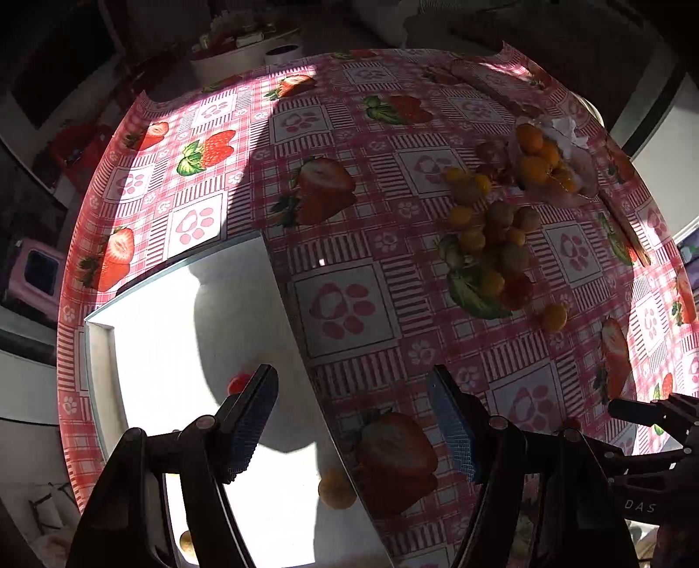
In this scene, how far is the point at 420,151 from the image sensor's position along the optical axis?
0.257 metres

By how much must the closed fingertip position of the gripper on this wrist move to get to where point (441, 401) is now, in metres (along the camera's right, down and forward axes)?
(0.035, 0.006, -0.035)

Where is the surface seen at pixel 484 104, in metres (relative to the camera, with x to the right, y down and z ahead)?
(0.205, -0.300, 0.300)

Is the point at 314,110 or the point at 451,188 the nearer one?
the point at 451,188

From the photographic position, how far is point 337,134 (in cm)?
26.8

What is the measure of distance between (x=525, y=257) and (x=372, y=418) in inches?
7.07

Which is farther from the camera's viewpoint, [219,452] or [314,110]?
[314,110]

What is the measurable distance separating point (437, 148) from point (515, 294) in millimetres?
179

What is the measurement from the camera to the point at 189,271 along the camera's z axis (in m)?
0.190

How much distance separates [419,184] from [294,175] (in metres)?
0.125

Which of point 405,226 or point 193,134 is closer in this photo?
point 405,226

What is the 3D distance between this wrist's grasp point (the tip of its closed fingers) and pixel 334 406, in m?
0.065

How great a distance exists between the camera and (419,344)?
192 millimetres

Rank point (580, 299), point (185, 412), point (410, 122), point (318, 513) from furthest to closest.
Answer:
point (410, 122), point (580, 299), point (185, 412), point (318, 513)

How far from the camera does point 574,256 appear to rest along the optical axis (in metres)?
0.213

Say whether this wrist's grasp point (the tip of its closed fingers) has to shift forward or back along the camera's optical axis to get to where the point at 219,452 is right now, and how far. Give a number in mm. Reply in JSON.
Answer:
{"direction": "back", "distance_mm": 66}

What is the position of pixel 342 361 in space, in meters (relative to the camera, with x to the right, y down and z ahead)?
(-0.007, 0.046, 0.189)

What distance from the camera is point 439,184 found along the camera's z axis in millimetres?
241

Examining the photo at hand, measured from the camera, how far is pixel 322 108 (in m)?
0.288

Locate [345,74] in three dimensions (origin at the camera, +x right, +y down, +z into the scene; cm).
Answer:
(-1.1, -36.4, 32.7)

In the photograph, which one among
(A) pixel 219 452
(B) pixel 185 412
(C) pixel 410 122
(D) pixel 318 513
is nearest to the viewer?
(A) pixel 219 452

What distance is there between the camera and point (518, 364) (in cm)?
18.3

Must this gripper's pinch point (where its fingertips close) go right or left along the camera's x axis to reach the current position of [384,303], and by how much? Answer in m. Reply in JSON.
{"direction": "right", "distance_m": 0.025}

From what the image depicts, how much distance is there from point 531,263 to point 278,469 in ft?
0.902

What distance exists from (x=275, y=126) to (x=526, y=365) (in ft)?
1.227

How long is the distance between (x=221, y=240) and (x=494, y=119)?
0.390 metres

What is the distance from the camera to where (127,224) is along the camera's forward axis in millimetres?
239
